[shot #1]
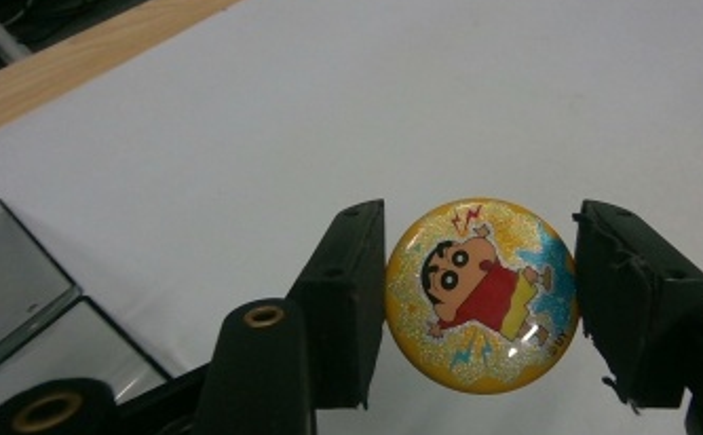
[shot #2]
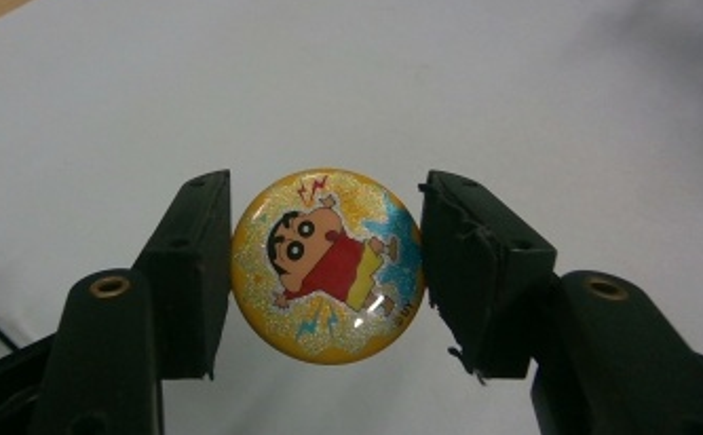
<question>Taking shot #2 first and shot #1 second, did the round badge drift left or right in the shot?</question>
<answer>Right.</answer>
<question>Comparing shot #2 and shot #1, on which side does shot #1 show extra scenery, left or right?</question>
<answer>Left.</answer>
